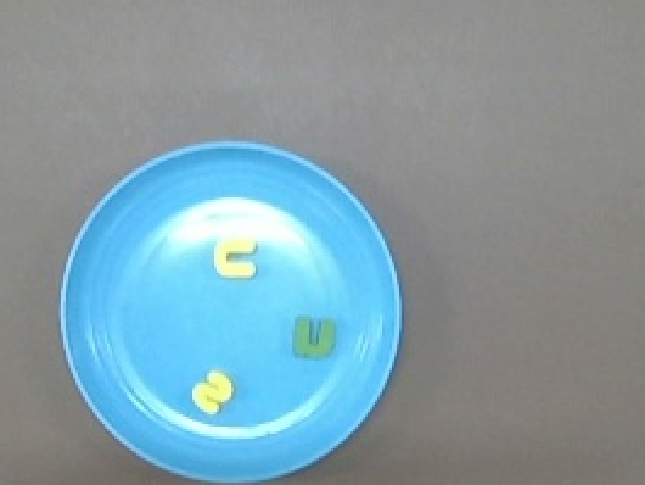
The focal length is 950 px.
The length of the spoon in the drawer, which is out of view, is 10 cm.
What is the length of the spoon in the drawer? 10 cm
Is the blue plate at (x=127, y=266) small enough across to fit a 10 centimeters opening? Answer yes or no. No
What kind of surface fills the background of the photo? A plain grey surface
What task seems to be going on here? Small letter-shaped pieces are probably being placed onto or picked up from a plate.
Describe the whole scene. A round blue plate sits on a plain grey surface, toward the lower left of the view. On the plate are three small letter-shaped pieces, two yellow and one green. The rest of the surface is empty.
